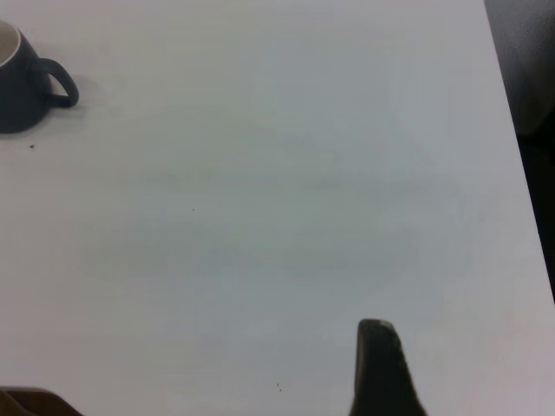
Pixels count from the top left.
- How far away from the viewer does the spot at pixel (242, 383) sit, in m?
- 0.449 metres
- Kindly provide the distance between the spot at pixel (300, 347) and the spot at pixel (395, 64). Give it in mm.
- 360 millimetres
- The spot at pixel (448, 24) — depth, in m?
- 0.666 metres
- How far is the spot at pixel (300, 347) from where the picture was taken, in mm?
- 465 millimetres
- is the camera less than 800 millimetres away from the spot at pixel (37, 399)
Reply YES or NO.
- YES
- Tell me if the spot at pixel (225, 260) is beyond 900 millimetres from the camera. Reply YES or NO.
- NO
